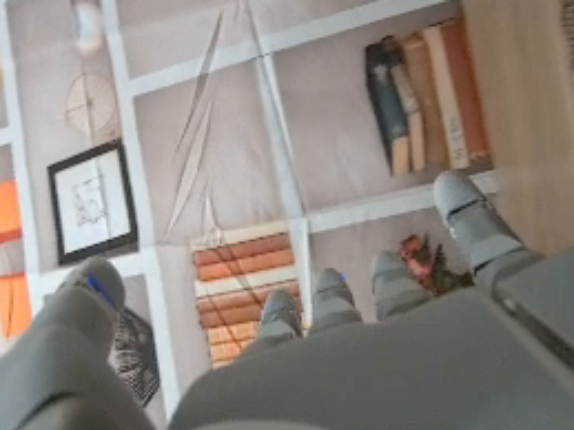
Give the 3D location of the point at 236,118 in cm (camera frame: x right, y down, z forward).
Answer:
(-5.2, -8.7, 47.4)

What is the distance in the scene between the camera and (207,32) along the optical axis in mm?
474

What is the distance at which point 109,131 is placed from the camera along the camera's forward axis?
0.466 m

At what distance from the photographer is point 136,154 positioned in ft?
1.541

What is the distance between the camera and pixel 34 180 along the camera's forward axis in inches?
18.04

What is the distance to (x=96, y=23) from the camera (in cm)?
46.5

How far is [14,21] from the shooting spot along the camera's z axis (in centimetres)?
45.7

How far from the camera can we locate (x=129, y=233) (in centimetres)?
46.8

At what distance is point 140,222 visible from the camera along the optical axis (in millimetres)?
470

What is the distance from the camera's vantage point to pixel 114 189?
0.467 metres
